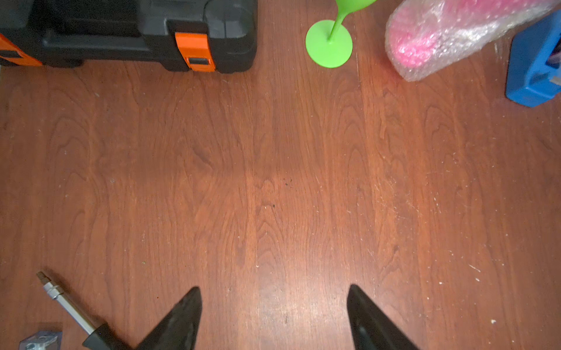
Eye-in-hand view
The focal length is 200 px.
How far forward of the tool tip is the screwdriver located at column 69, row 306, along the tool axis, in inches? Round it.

3

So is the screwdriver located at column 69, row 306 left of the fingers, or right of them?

left

